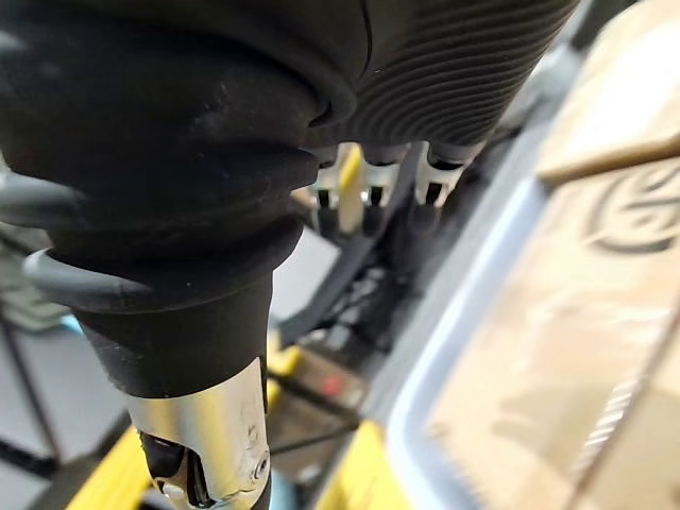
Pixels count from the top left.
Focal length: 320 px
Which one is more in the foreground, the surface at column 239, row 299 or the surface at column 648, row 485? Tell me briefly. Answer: The surface at column 239, row 299 sits closer.
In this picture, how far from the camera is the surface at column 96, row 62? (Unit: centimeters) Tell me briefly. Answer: Close to 3.8 centimeters.
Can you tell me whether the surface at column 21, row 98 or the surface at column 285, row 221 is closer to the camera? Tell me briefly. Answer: The surface at column 21, row 98, I think.
